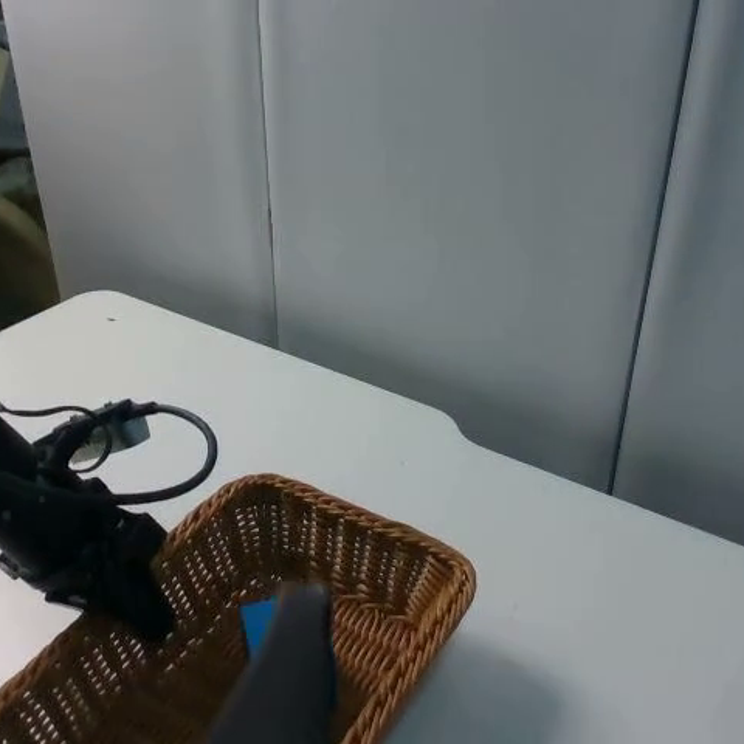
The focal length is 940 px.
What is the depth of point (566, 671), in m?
0.642
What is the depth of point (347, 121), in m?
0.886
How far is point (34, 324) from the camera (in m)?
1.101
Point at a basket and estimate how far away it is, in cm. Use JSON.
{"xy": [420, 560], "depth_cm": 64.9}
